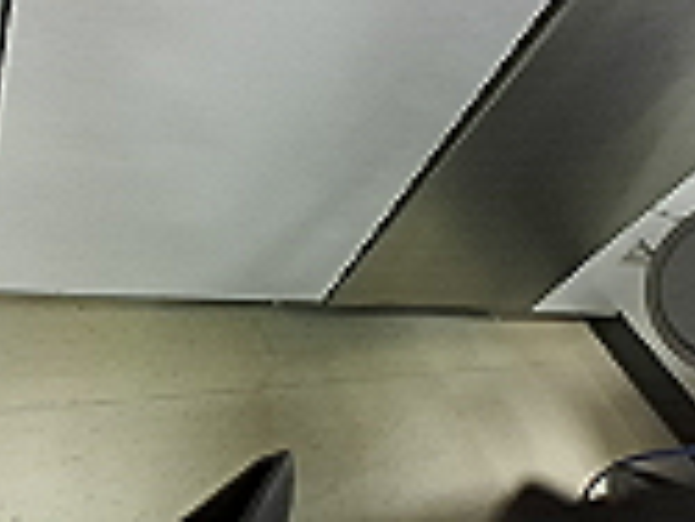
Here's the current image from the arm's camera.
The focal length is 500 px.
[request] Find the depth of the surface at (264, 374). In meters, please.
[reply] 0.814 meters from the camera.
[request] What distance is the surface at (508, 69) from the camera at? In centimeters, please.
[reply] 59.6 centimeters, roughly.
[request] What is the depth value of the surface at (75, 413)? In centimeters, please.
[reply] That's 64.2 centimeters.
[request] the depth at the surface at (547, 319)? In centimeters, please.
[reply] 151.2 centimeters.
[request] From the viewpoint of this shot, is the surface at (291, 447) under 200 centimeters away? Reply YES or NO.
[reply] YES
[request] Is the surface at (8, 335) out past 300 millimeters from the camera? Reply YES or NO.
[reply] YES
